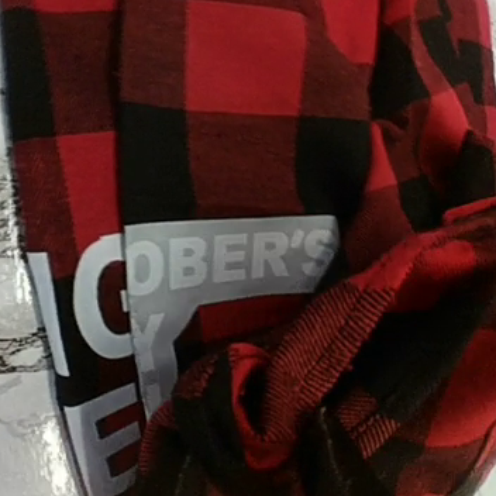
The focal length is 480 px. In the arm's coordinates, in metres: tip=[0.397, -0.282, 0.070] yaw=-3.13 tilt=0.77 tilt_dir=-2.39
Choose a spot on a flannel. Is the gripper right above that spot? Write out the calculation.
Flannel: pixel (248, 54)
Where the gripper would land: (163, 376)
Offset right in the image ≈ 0.026 m
Offset up in the image ≈ 0.100 m
Image right, in the arm's axes = (cos(yaw), sin(yaw)) = (cos(-3.13), sin(-3.13)) = (-1.000, -0.012)
Image up, in the arm's axes = (-sin(yaw), cos(yaw)) = (0.012, -1.000)
Move = offset right * image right + offset up * image up = 0.026 * (-1.000, -0.012) + 0.100 * (0.012, -1.000) = (-0.025, -0.100) m
Goal = tip + move = (0.397, -0.282) + (-0.025, -0.100) = (0.372, -0.382) m
Length of the move = sqrt((-0.025)^2 + (-0.100)^2) = 0.103 m
Lined up (within 0.02 m)? 0.103 >= 0.02, so no
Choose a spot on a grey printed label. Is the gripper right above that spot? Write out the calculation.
Grey printed label: pixel (220, 265)
Where the gripper would land: (163, 376)
Offset right in the image ≈ 0.021 m
Offset up in the image ≈ 0.033 m
Image right, in the arm's axes = (cos(yaw), sin(yaw)) = (cos(-3.13), sin(-3.13)) = (-1.000, -0.012)
Image up, in the arm's axes = (-sin(yaw), cos(yaw)) = (0.012, -1.000)
Move = offset right * image right + offset up * image up = 0.021 * (-1.000, -0.012) + 0.033 * (0.012, -1.000) = (-0.021, -0.033) m
Goal = tip + move = (0.397, -0.282) + (-0.021, -0.033) = (0.376, -0.315) m
Length of the move = sqrt((-0.021)^2 + (-0.033)^2) = 0.039 m
Lined up (within 0.02 m)? 0.039 >= 0.02, so no
